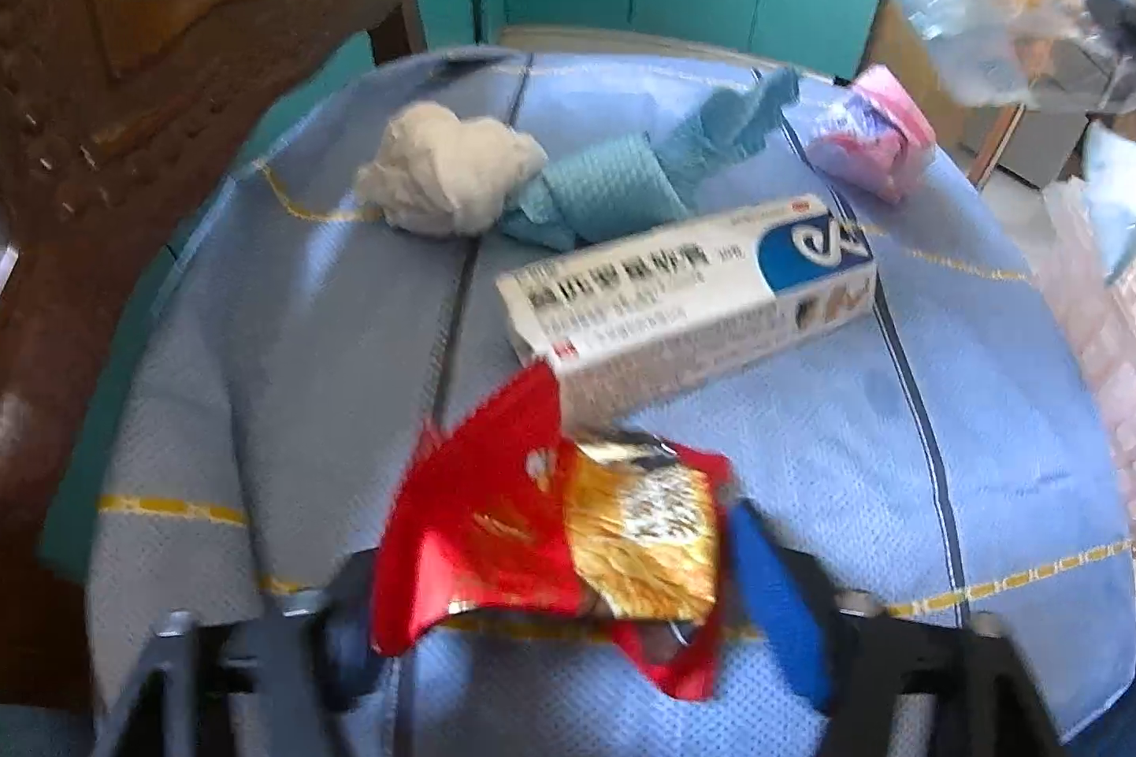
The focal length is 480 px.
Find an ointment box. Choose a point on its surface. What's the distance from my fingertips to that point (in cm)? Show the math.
Where the fingertips would meet: pixel (580, 508), depth ≈ 13.1 cm
Ointment box: pixel (695, 287), depth ≈ 13.6 cm
Ahead = object depth - fingertip depth = 13.6 - 13.1 = 0.5 cm
Right of the fingertips ≈ 3.3 cm
Down from the fingertips ≈ -6.3 cm
Total distance = √(ahead² + right² + down²) = √(0.5² + 3.3² + (-6.3)²) = 7.1 cm
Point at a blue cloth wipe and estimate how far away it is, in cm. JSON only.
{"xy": [640, 180], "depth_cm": 15.0}
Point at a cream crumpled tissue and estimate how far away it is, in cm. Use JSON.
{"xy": [451, 172], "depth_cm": 14.0}
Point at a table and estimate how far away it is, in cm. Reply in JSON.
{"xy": [994, 428], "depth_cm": 13.5}
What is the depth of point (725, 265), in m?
0.142
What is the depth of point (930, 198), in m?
0.212
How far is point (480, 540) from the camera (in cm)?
8.8
